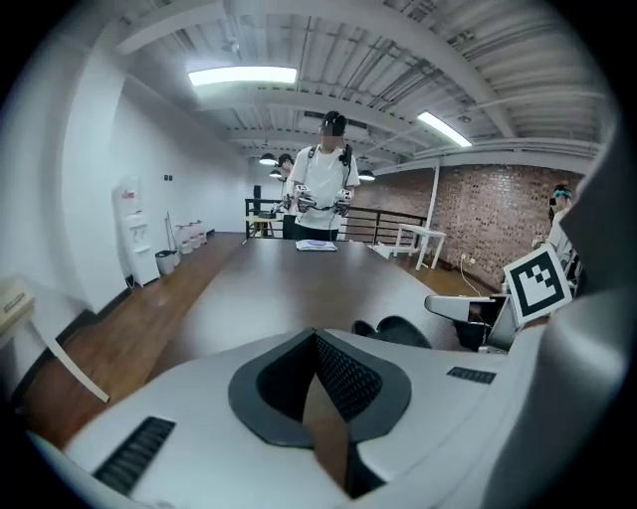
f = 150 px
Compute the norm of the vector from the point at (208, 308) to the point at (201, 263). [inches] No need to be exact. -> 94 in
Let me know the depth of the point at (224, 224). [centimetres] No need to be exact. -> 419 cm
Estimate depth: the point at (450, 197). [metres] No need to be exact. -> 2.73 m
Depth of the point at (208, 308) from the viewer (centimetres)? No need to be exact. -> 33 cm
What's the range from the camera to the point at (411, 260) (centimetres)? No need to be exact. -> 302 cm
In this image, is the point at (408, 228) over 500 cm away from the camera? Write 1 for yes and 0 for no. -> 0
